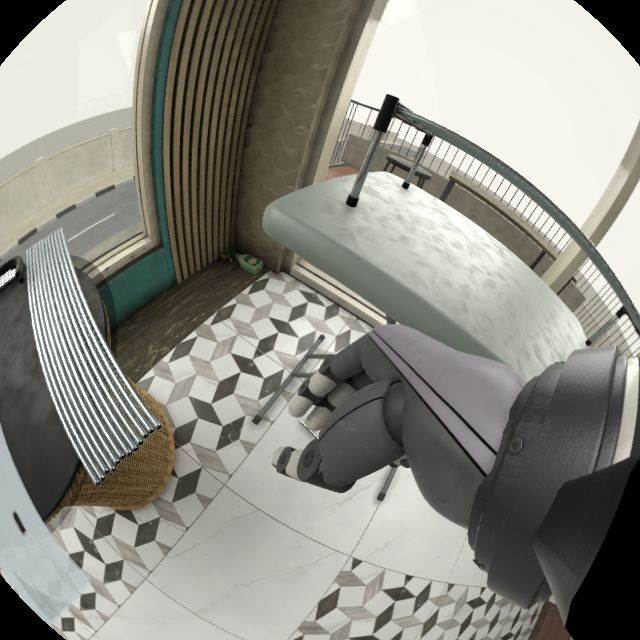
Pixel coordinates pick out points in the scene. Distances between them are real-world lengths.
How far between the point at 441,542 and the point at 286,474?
1.086 meters

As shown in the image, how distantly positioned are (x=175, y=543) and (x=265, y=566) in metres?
0.296

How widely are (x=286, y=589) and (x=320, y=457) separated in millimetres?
890

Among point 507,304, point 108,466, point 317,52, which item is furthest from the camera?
point 317,52

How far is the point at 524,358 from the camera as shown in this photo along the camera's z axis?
225 millimetres

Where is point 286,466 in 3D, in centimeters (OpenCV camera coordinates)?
(-1.7, 7.6, 11.1)

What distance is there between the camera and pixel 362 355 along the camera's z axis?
0.114 metres

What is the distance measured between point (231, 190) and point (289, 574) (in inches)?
61.91

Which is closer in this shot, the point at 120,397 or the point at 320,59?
the point at 120,397

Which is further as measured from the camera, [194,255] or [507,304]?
[194,255]

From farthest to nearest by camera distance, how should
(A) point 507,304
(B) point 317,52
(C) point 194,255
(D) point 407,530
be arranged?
1. (C) point 194,255
2. (D) point 407,530
3. (B) point 317,52
4. (A) point 507,304

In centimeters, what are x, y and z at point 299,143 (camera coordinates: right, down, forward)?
(-8.0, -68.8, 78.7)

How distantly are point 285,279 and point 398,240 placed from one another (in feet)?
3.408

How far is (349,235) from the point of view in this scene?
267mm

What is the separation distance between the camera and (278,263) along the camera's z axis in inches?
48.73

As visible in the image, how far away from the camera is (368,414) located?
73mm

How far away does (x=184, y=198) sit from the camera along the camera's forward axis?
81.0 centimetres

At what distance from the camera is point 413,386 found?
6.6cm

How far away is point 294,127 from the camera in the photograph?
0.744m

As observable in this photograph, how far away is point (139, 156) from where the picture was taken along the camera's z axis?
553mm

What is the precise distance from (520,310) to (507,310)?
5.2cm

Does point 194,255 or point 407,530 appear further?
point 194,255

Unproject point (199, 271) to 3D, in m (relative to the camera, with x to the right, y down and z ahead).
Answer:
(-0.630, -0.254, 1.167)
